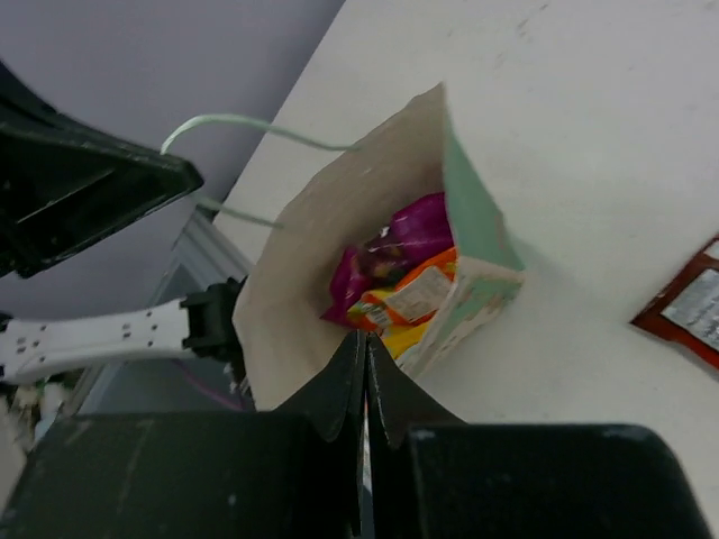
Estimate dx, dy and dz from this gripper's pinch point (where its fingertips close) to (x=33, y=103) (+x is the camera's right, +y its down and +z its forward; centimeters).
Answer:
(-15.1, -9.6, 4.9)

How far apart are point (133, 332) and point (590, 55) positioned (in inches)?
23.18

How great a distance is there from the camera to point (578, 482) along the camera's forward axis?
0.03 meters

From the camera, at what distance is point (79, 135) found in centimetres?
19.0

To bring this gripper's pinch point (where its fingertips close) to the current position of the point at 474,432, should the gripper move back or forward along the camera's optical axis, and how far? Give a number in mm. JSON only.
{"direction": "back", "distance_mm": 116}

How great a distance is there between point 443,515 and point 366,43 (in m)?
0.72

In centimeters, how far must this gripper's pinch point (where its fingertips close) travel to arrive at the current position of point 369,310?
24.9

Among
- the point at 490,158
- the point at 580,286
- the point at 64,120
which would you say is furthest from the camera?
the point at 490,158

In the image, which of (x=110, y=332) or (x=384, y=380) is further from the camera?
(x=110, y=332)

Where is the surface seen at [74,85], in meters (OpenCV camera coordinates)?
(-0.376, -0.244, 0.558)

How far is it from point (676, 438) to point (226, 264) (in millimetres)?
617

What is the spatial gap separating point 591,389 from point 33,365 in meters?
0.56

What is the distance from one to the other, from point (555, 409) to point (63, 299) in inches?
29.46

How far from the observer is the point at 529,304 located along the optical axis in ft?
1.54

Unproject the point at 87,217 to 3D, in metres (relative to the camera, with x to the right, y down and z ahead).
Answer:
(-0.129, -0.027, 0.200)

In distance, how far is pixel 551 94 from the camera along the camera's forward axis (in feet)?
1.63

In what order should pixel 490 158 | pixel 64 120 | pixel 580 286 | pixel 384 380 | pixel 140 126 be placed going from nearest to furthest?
1. pixel 384 380
2. pixel 64 120
3. pixel 580 286
4. pixel 490 158
5. pixel 140 126

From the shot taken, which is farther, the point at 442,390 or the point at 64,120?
the point at 442,390

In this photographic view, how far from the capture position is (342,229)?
37.1cm

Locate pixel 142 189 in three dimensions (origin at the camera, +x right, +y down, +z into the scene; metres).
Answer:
(-0.101, -0.039, 0.197)

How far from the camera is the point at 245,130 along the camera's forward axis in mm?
760

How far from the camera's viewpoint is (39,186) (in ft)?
0.61

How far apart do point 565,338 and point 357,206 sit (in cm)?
25.7

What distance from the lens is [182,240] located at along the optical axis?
30.61 inches

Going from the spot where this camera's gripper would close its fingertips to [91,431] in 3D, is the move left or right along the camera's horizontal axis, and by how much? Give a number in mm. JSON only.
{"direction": "left", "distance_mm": 20}

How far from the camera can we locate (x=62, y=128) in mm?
195

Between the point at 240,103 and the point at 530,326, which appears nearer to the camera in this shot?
the point at 530,326
